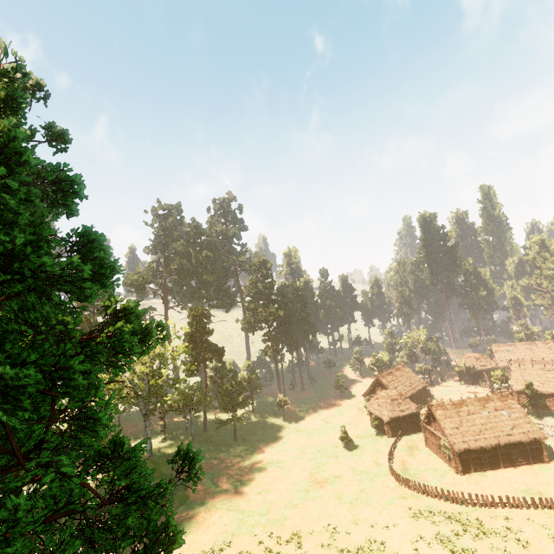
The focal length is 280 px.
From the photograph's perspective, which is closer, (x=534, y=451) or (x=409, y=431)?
(x=534, y=451)

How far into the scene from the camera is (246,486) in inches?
1522

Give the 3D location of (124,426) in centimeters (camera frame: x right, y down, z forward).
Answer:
(-3411, 3334, 6184)

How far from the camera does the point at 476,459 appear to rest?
3719 cm

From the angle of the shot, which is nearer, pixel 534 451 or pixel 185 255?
pixel 534 451

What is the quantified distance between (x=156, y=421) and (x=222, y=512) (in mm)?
36998

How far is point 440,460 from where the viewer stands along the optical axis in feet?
133

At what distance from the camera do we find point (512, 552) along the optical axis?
21938 mm

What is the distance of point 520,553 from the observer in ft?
71.5

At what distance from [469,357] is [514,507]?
52.5 metres

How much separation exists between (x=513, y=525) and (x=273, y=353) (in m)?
46.2

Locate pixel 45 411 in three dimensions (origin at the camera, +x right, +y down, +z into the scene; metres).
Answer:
(-6.04, 3.51, 7.22)

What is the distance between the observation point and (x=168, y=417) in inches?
2552

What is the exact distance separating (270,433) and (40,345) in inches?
2198

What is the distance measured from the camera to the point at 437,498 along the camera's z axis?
30.2 metres

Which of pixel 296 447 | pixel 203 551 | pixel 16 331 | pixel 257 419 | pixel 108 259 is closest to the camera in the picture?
pixel 16 331

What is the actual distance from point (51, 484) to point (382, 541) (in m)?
31.4

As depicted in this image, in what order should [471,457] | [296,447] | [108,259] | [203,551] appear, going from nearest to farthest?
[108,259]
[203,551]
[471,457]
[296,447]

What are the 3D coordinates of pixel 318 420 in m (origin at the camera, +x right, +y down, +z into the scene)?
(8.74, 29.82, 57.66)

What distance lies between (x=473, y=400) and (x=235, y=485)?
37.3 metres

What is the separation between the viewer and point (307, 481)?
125ft

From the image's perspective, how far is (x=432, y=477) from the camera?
37156mm

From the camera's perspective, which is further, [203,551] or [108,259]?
[203,551]
